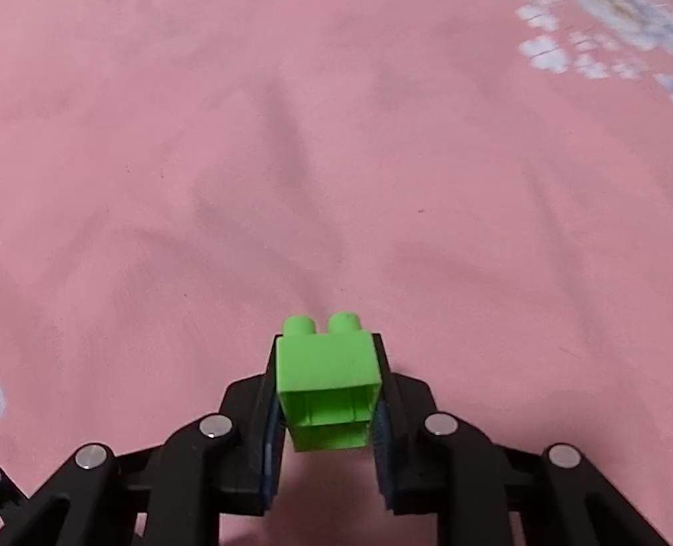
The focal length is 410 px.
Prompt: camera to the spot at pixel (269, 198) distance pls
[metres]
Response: 0.176m

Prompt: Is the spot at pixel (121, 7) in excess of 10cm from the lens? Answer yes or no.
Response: yes

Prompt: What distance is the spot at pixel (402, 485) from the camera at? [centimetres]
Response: 6.9cm

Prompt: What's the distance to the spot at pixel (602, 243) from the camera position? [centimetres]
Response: 16.0cm

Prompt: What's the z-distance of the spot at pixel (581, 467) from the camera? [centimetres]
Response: 6.4cm

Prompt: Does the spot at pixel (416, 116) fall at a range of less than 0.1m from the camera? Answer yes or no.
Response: no

